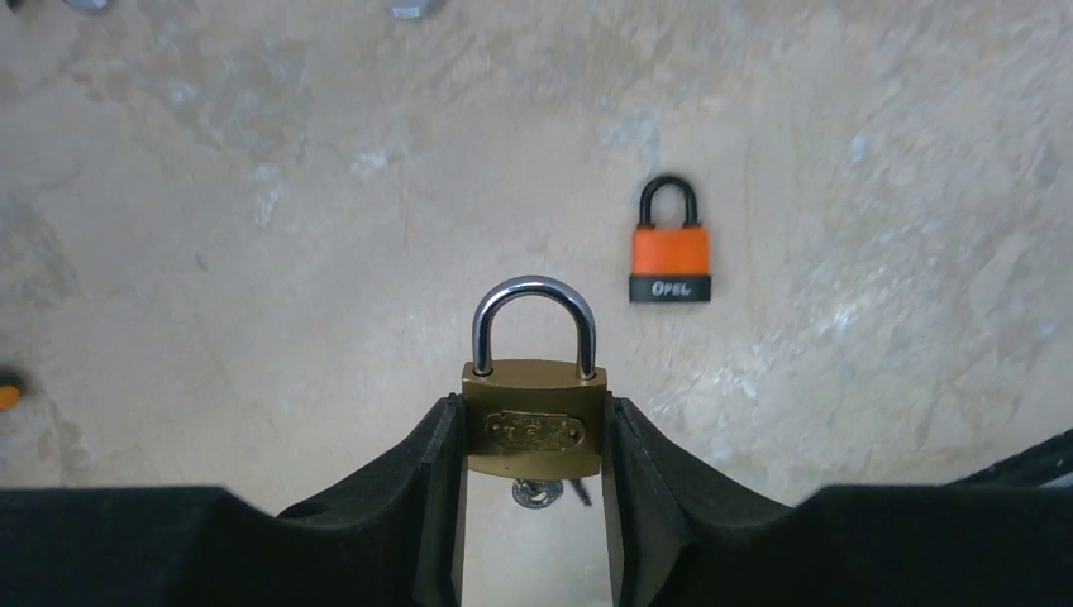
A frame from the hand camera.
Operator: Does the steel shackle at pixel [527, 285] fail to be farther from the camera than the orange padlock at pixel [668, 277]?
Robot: Yes
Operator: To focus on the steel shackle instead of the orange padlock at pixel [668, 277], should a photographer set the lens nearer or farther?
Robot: Nearer
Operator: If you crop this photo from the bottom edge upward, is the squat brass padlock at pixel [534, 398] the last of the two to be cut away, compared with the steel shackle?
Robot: No
